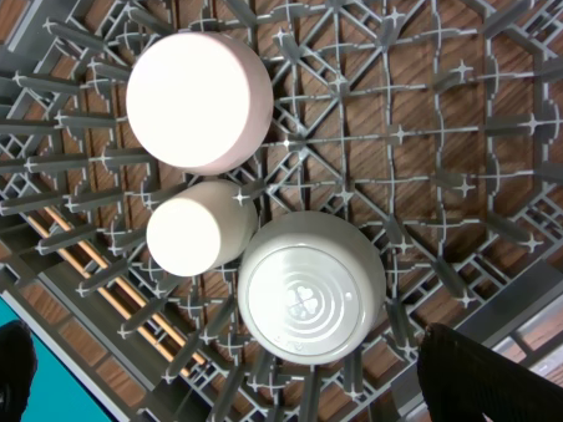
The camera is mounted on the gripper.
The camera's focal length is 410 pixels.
> Length of the white cup (longest side)?
(A) 32 inches
(B) 15 inches
(C) 7 inches
(D) 3 inches
D
> How far are the white cup at (194, 228) and the round white bowl at (309, 300) from each other?
(A) 4 inches
(B) 8 inches
(C) 2 inches
A
> Set the gripper width for the white cup: how wide is it?
(A) 2 inches
(B) 1 inch
A
> Give your best guess for how wide the small pale pink-white round plate is.
(A) 3 inches
(B) 8 inches
(C) 5 inches
C
